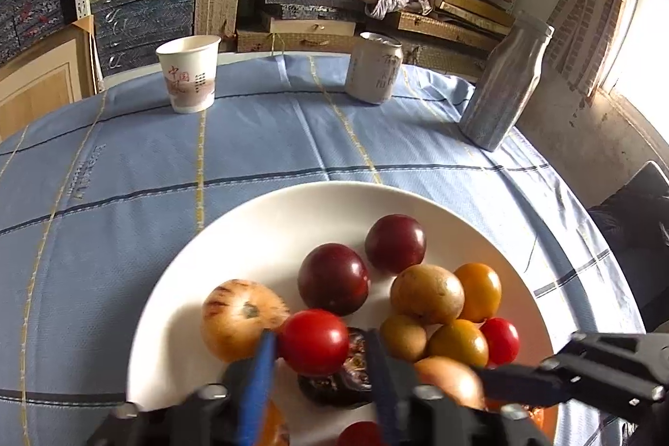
Question: Depth estimate for the red tomato at (313, 339), please. In centimetres, please. No need to be exact.
Answer: Maybe 11 cm.

Question: How much is the width of the red tomato at (313, 339)? In centimetres, please. No need to be exact.
Answer: Around 3 cm across.

Question: So which is further, the white plate at (263, 240) or the paper cup at (189, 59)?
Answer: Looks like the paper cup.

